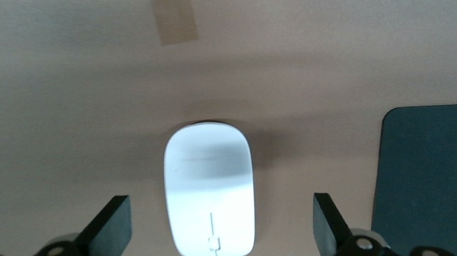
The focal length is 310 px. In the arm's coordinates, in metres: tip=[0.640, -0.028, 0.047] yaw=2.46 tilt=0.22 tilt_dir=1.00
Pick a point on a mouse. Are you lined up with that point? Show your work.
Mouse: pixel (209, 188)
Going straight down, the gripper lands at: (225, 158)
Offset right in the image ≈ -0.012 m
Offset up in the image ≈ -0.020 m
Image right, in the arm's axes = (cos(yaw), sin(yaw)) = (cos(2.46), sin(2.46)) = (-0.777, 0.630)
Image up, in the arm's axes = (-sin(yaw), cos(yaw)) = (-0.630, -0.777)
Move = offset right * image right + offset up * image up = -0.012 * (-0.777, 0.630) + (-0.020) * (-0.630, -0.777) = (0.022, 0.008) m
Target = tip + move = (0.640, -0.028) + (0.022, 0.008) = (0.662, -0.020) m
Length of the move = sqrt(0.022^2 + 0.008^2) = 0.023 m
Lined up (within 0.02 m)? 0.023 >= 0.02, so no
